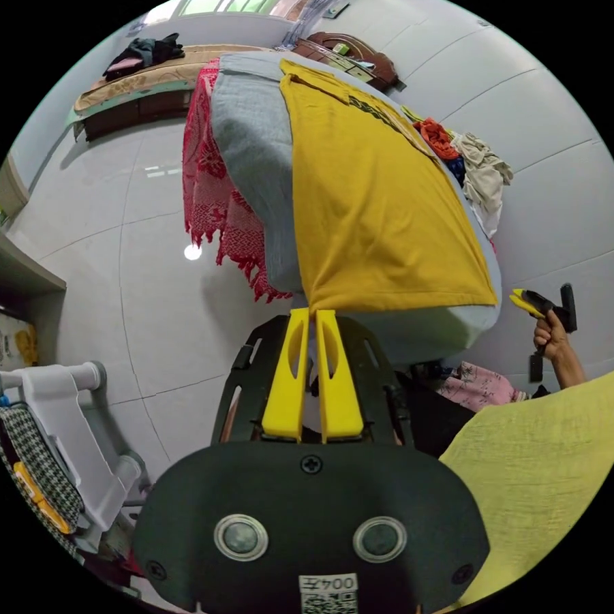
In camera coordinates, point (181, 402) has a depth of 79 cm.
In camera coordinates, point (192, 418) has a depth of 79 cm.
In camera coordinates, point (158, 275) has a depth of 90 cm.
